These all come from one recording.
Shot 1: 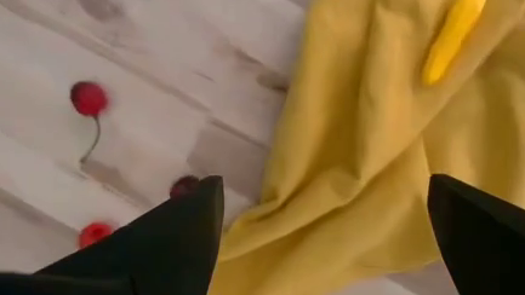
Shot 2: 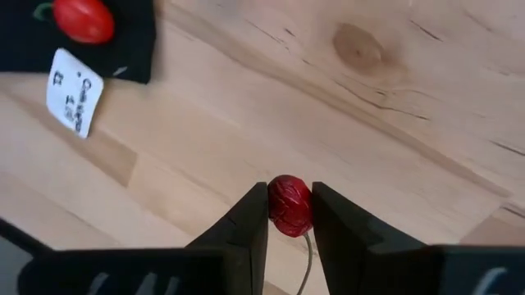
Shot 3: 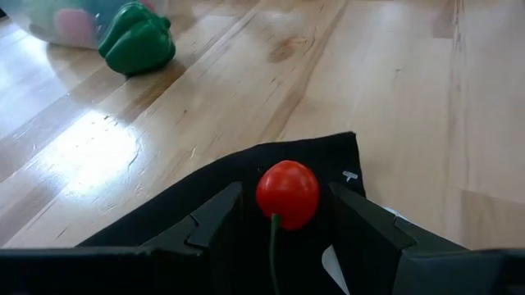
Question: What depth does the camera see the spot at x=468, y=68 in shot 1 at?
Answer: 22.8 cm

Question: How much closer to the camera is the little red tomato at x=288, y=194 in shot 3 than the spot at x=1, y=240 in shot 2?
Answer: 15.1 cm

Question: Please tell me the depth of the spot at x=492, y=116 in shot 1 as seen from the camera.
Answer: 24.2 cm

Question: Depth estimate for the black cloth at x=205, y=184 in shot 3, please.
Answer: 11.8 cm

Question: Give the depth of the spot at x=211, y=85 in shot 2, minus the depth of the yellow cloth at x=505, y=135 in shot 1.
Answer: -9.5 cm

